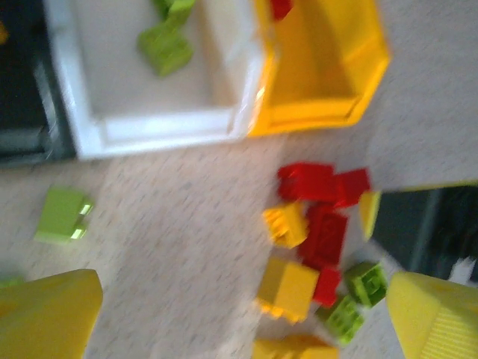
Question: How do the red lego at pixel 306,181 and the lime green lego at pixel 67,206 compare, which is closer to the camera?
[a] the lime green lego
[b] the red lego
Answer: [a]

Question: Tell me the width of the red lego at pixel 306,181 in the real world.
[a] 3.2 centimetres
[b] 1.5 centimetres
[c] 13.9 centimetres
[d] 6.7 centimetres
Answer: [a]

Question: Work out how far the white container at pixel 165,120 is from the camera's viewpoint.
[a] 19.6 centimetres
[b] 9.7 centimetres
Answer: [a]

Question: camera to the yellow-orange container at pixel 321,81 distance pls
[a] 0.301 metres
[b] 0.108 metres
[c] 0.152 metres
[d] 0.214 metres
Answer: [a]

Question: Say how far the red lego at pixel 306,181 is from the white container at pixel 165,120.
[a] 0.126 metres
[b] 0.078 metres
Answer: [a]

